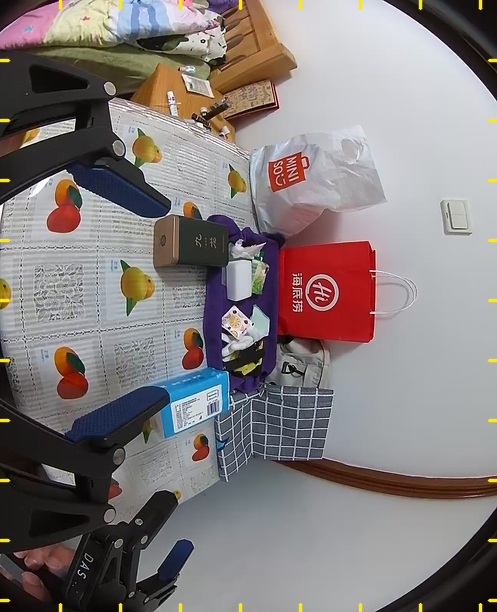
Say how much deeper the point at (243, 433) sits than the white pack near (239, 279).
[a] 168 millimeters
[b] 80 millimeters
b
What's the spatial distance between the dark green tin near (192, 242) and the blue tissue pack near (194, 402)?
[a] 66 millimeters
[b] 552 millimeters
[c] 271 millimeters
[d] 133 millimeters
c
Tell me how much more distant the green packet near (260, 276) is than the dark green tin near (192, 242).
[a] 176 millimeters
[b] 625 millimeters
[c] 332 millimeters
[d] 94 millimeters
a
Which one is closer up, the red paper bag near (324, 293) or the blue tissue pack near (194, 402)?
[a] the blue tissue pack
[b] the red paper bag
a
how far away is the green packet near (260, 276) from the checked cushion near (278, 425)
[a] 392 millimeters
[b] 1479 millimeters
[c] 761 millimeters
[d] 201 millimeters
a
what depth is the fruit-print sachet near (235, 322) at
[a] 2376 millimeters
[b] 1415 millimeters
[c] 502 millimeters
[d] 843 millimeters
c
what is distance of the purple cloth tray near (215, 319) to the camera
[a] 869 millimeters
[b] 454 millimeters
b
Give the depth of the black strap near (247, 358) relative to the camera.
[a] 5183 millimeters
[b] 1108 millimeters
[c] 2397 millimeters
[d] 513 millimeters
d
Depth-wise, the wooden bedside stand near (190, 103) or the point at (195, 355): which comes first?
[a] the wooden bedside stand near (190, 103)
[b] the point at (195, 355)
b
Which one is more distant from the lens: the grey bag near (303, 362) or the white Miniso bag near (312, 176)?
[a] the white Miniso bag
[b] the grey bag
b
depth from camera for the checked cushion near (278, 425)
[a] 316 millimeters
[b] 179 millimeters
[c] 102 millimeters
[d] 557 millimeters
d
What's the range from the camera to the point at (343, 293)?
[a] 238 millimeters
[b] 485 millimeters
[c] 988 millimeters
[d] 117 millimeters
b
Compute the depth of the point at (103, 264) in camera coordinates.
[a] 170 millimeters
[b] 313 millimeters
b
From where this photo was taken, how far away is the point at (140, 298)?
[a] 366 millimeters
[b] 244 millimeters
a
